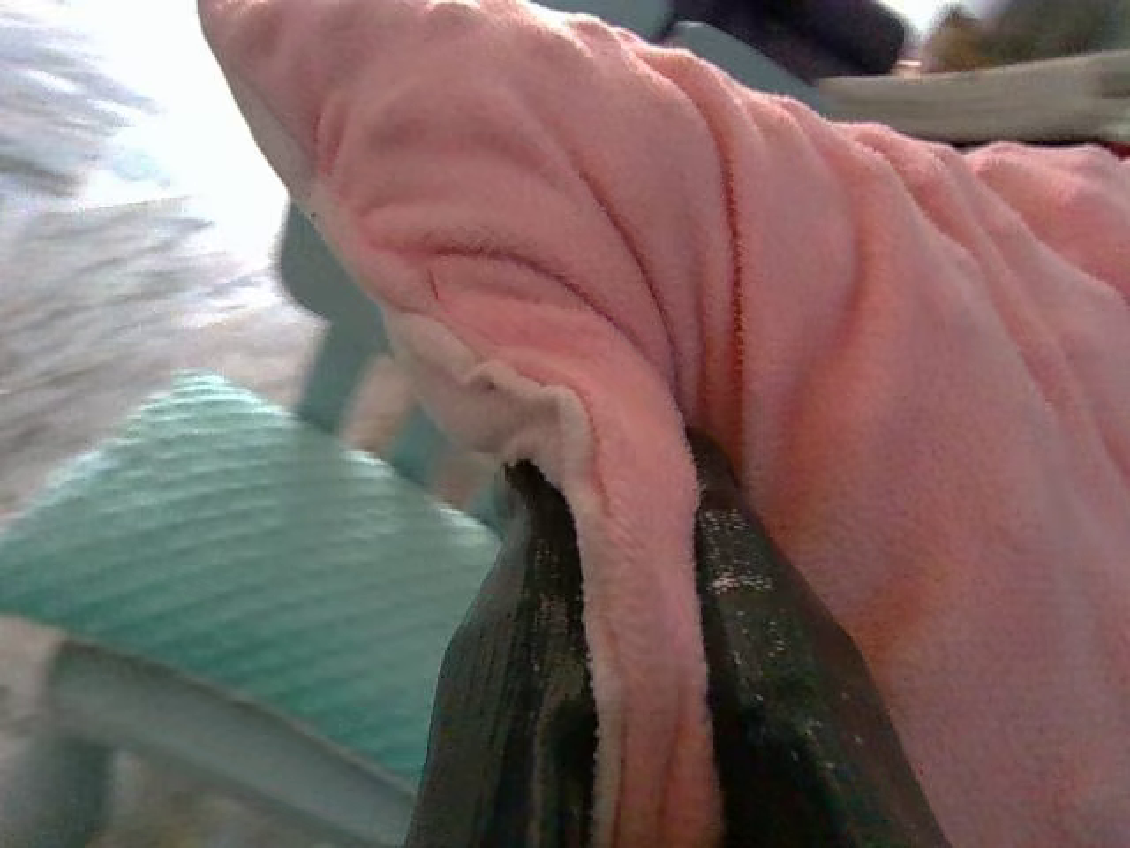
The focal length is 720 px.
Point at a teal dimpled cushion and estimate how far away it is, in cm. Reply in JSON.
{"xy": [244, 552], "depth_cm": 45.2}
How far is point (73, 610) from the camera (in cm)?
41.1
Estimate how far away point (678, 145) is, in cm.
9.8
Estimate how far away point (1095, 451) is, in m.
0.111
